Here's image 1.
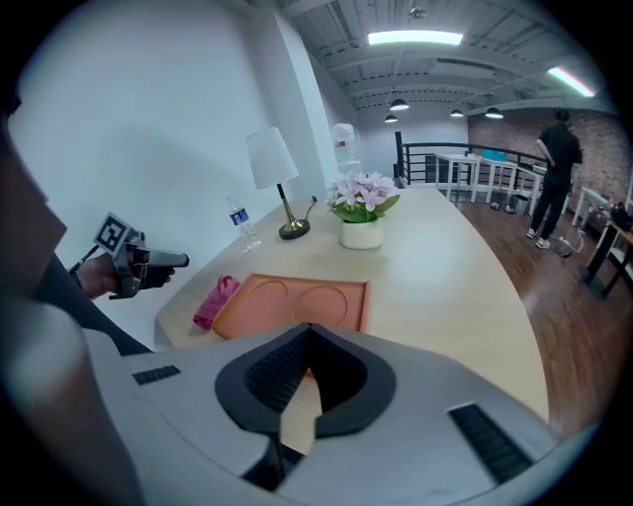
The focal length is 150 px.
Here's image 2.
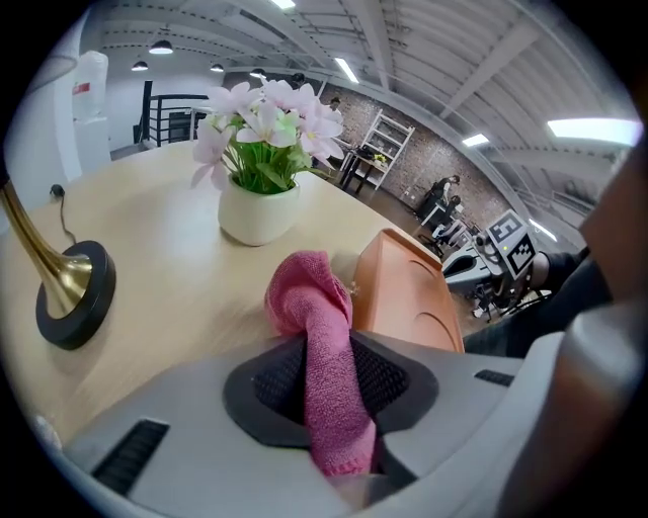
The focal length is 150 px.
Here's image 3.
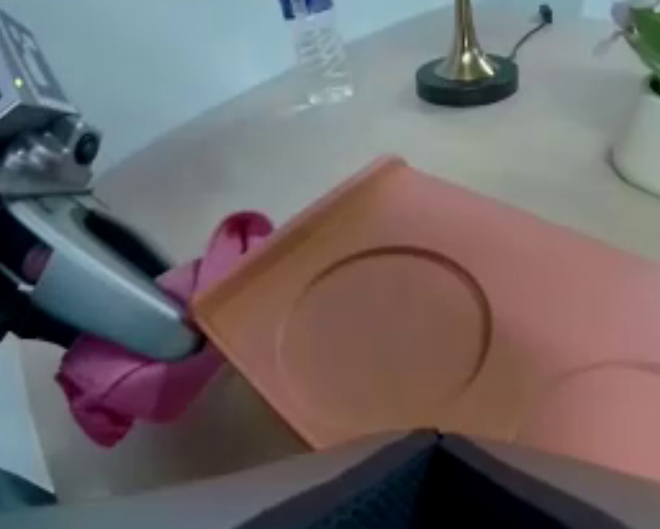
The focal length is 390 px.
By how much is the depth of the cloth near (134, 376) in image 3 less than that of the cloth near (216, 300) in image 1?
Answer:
163 mm.
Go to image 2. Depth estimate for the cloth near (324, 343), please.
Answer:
86 mm.
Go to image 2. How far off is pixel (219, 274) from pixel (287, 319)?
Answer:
119 mm.
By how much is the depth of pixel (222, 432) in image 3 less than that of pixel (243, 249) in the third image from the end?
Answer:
401 mm.
